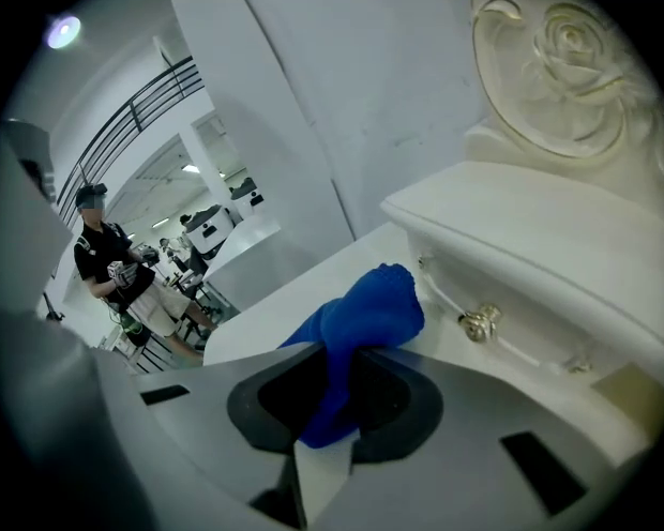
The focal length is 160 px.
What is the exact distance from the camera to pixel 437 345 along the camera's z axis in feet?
0.35

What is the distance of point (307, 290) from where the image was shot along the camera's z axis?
228 mm

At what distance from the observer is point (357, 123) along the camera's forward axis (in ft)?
0.91

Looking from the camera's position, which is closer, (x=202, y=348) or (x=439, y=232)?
(x=439, y=232)

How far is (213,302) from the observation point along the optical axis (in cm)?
207.8

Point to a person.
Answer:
[103, 262]

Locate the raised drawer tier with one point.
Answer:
(526, 252)

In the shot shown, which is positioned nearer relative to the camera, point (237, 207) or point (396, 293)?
point (396, 293)

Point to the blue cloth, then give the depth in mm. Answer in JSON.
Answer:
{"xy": [368, 313], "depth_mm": 99}

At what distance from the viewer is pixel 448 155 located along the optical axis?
6.40 inches

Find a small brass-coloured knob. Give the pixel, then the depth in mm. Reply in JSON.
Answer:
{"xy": [480, 324], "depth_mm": 70}

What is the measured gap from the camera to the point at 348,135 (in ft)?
1.08

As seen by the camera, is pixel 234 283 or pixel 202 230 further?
pixel 202 230

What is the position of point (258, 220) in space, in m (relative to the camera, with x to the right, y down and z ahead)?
(-0.463, -0.287, 0.953)

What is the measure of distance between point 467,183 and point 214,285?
743 mm

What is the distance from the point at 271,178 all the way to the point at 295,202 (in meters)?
0.12

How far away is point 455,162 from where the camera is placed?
0.16 metres

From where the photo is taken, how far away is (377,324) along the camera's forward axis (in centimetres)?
9.7

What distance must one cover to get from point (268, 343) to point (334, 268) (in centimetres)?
13.8

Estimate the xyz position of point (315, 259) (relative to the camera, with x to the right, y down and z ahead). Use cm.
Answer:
(-7.0, -2.5, 67.3)

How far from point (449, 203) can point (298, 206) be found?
538 millimetres
